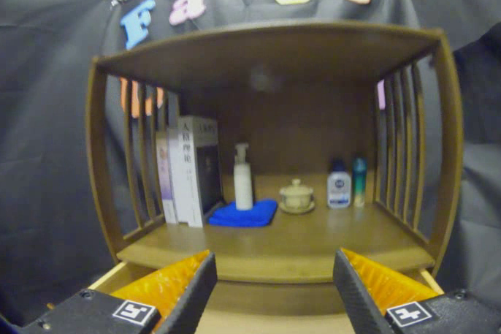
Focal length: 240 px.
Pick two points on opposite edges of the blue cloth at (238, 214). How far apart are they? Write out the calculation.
Physical size ≈ 15.4 cm
Endpoints: (208, 218), (275, 211)
Apparent size = sqrt((275 - 208)^2 + (218 - 211)^2) = 67 px
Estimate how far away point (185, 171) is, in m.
0.47
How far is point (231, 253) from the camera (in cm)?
36.1
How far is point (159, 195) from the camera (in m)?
0.48
